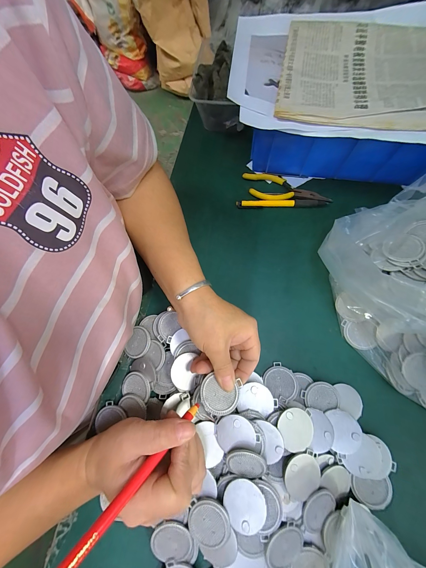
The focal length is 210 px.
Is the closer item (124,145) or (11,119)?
(11,119)

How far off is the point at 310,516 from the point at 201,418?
0.14 metres

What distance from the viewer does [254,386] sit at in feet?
0.79

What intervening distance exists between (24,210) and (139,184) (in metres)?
0.13

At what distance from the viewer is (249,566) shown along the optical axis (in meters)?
0.20

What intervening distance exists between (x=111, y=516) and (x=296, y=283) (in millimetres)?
295

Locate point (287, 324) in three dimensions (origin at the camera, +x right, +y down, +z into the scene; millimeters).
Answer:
(101, 55, 286)

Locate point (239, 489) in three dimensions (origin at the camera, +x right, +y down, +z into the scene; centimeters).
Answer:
(2.6, 20.3, 20.8)

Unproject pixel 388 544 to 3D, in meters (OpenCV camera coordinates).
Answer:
(0.149, 0.221, 0.180)

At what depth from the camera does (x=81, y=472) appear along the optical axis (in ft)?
0.62

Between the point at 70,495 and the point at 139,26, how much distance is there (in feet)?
8.10

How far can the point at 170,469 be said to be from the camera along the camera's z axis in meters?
0.17

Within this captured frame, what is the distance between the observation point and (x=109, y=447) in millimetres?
178

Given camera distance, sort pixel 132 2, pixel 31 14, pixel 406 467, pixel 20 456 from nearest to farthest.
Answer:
pixel 31 14, pixel 20 456, pixel 406 467, pixel 132 2

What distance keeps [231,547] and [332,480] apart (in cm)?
11.8

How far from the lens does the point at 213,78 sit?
1.174ft

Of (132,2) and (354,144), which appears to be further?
(132,2)

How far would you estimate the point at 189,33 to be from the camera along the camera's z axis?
163.6 cm

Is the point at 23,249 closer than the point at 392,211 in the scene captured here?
Yes

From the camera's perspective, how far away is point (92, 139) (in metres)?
0.16

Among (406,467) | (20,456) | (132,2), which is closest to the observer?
(20,456)

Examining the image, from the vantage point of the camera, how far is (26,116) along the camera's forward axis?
0.388 feet

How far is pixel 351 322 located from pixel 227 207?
24.0 centimetres
